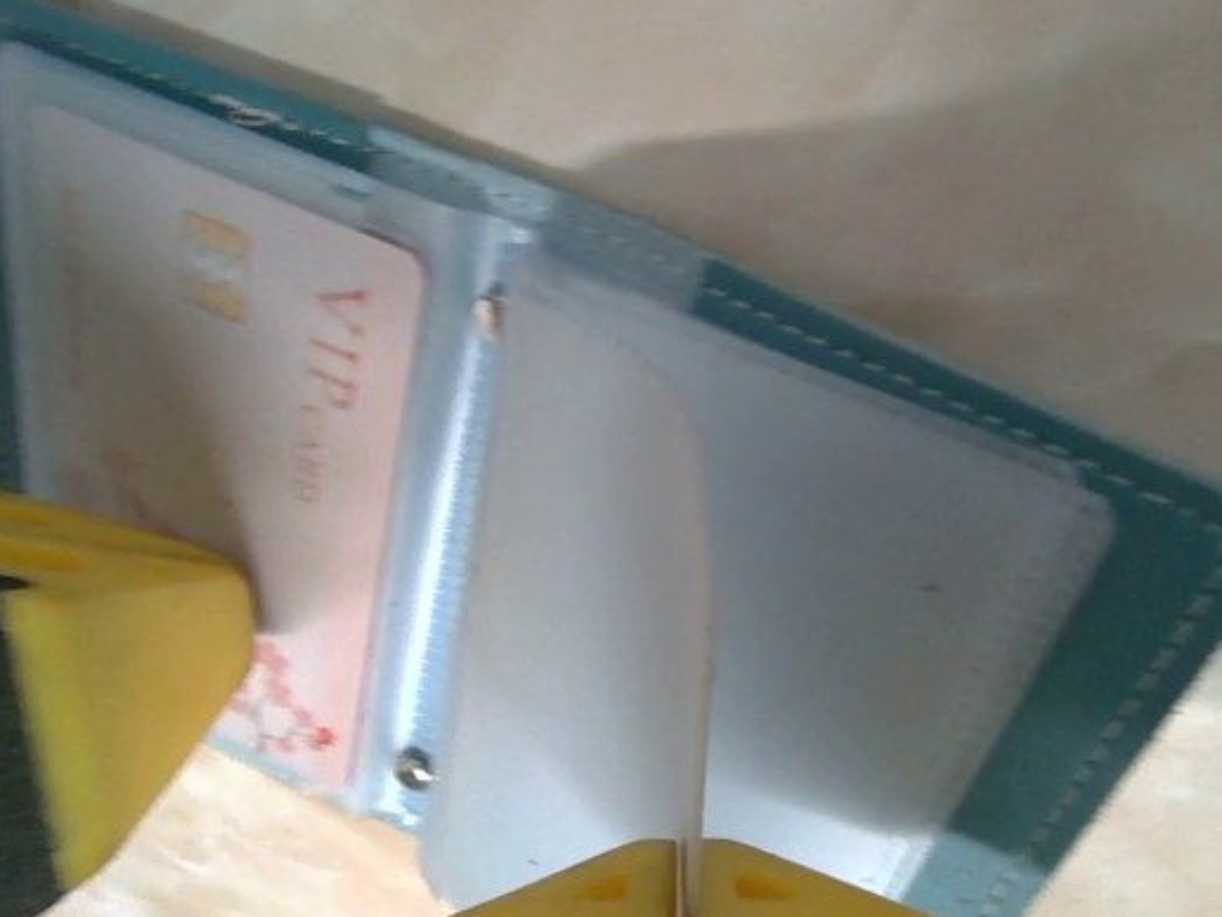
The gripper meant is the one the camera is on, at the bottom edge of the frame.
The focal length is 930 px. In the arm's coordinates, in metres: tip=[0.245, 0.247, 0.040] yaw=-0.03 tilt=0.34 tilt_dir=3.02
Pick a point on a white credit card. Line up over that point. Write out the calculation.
White credit card: at (213, 339)
Going straight down, the gripper lands at: (755, 730)
Gap right in the image ≈ -0.069 m
Gap up in the image ≈ 0.046 m
Image right, in the arm's axes = (cos(yaw), sin(yaw)) = (cos(-0.03), sin(-0.03)) = (1.000, -0.030)
Image up, in the arm's axes = (-sin(yaw), cos(yaw)) = (0.030, 1.000)
Move = gap right × image right + gap up × image up = -0.069 × (1.000, -0.030) + 0.046 × (0.030, 1.000) = (-0.068, 0.048) m
New position = tip + move = (0.245, 0.247) + (-0.068, 0.048) = (0.177, 0.295) m
Length of the move = √((-0.068)² + 0.048²) = 0.083 m
Already lined up (within 0.02 m)? 0.083 ≥ 0.02, so no
